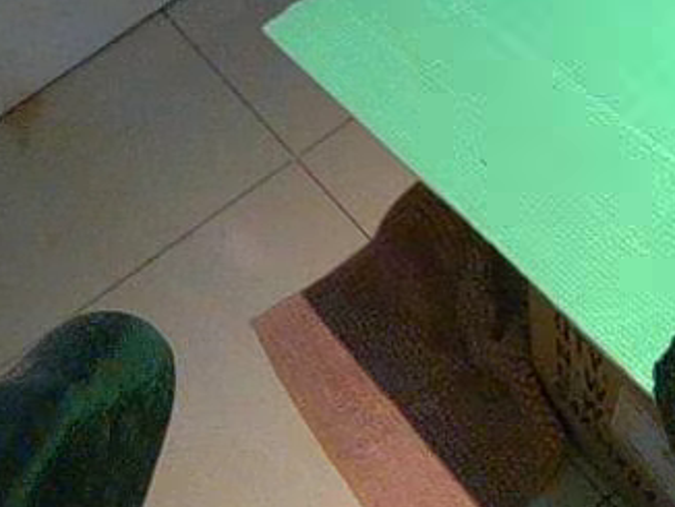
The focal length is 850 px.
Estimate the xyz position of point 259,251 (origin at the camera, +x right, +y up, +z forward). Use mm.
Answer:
(-89, 1, 991)

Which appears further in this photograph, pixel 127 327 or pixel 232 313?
pixel 232 313

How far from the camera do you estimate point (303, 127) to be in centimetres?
106.2

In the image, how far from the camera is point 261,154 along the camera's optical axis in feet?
3.473

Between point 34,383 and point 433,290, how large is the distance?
86.2 centimetres

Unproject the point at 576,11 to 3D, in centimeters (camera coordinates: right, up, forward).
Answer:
(10.9, 11.0, 38.2)

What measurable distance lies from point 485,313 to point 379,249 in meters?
0.155

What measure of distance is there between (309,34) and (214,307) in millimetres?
595

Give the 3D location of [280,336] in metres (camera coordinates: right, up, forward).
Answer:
(-0.062, -0.094, 0.943)

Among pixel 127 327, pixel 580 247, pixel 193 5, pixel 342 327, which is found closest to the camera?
pixel 127 327

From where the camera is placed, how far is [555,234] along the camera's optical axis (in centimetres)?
32.7

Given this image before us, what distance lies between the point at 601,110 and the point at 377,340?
0.591 m

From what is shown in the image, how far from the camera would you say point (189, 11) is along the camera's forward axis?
121.9 centimetres

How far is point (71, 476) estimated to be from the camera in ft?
0.241

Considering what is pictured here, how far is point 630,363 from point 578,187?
0.256ft

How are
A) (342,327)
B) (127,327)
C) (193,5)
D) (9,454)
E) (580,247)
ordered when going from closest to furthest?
(9,454) → (127,327) → (580,247) → (342,327) → (193,5)

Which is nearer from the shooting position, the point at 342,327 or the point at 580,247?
the point at 580,247

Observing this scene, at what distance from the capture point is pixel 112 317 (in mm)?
100

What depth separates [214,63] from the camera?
1156 millimetres

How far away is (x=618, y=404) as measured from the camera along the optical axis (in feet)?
1.862

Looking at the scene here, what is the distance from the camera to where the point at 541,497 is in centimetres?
79.3

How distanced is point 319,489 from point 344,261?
0.260 meters

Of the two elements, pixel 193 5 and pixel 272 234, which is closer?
pixel 272 234
